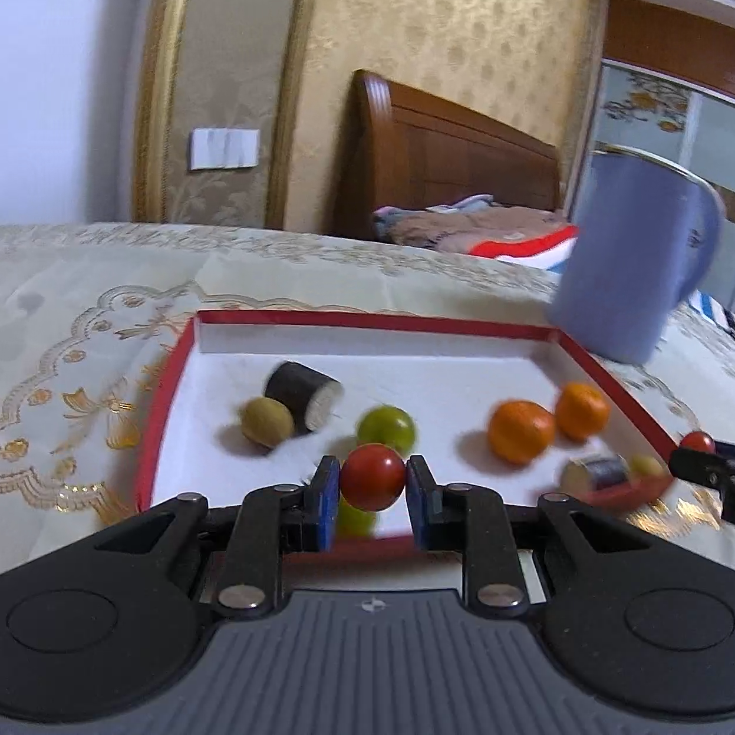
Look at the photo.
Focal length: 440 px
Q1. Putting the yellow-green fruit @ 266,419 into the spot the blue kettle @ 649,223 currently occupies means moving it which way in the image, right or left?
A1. right

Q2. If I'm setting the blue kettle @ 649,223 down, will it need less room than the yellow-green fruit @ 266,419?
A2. no

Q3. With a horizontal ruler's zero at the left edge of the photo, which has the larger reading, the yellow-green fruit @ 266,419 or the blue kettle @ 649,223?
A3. the blue kettle

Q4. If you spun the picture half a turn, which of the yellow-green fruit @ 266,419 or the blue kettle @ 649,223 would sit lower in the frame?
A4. the blue kettle

